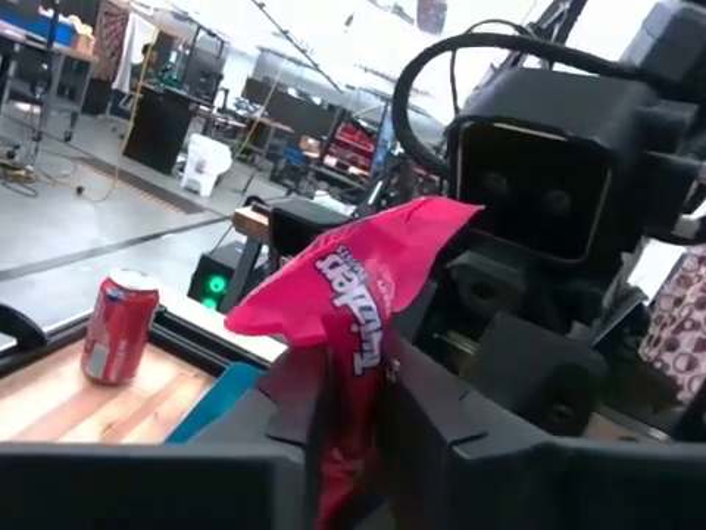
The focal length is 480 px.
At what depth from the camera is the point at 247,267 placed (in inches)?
69.57

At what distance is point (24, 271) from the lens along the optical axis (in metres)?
2.335

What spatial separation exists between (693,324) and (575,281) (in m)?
3.539

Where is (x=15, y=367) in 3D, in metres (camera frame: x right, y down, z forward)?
(-0.359, 0.109, 0.472)

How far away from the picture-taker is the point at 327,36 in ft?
16.645

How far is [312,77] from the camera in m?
5.163

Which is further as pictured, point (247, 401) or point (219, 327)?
point (219, 327)

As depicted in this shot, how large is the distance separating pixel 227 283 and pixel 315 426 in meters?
2.111

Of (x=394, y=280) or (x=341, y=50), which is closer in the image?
(x=394, y=280)

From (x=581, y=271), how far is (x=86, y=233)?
352.8cm

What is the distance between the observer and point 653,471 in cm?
3.8

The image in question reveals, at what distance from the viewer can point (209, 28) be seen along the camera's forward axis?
5008 millimetres

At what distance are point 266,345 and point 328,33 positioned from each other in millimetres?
5015

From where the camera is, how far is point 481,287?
0.167m

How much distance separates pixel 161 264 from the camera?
316.4 centimetres

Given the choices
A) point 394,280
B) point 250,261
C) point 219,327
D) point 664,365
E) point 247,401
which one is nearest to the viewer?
point 247,401

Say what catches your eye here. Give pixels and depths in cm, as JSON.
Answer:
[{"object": "crumpled magenta candy wrapper", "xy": [349, 318], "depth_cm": 8.6}]

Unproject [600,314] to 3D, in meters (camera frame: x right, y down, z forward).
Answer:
(0.083, 0.017, 0.169)
